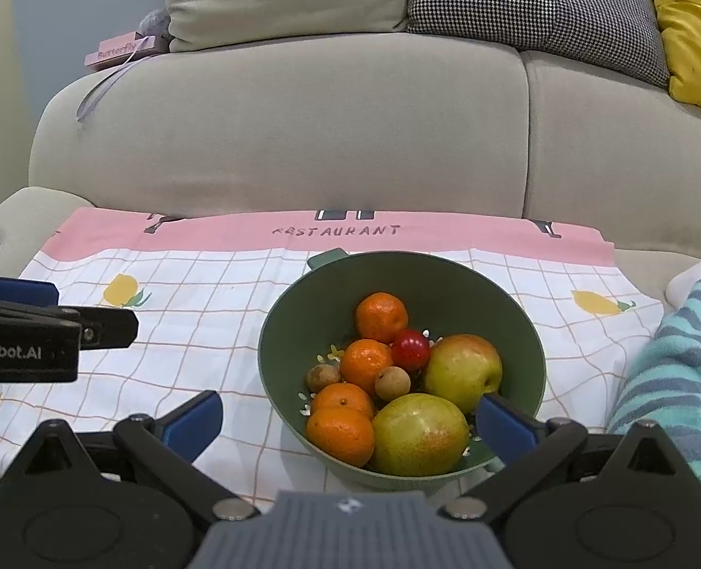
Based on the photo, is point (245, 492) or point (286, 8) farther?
point (286, 8)

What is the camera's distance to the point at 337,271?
0.319 m

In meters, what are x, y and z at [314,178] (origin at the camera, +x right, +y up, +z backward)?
(-0.053, 0.156, -0.570)

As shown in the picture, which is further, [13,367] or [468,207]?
[468,207]

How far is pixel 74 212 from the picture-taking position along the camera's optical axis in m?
0.586

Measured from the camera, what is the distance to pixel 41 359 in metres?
0.102

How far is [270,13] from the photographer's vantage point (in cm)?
51.6

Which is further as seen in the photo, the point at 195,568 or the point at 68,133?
the point at 68,133

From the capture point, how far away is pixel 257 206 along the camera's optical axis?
59.1cm

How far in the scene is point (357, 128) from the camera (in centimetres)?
54.3

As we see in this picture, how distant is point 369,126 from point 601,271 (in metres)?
0.378

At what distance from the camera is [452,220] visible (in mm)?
524

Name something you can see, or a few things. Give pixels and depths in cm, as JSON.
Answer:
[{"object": "checked cloth", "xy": [199, 305], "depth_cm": 40.2}, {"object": "pear", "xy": [419, 434], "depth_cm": 22.7}, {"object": "green bowl", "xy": [463, 284], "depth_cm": 31.8}, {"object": "apple", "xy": [463, 372], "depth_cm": 26.7}, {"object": "red fruit", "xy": [410, 348], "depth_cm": 29.2}]

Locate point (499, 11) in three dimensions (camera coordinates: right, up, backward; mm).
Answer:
(228, 425, -473)

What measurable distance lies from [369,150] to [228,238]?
0.234 m

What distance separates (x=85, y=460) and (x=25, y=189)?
86.4 centimetres

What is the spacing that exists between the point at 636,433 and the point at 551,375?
0.276 m

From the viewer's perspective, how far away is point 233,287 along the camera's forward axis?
1.391 feet
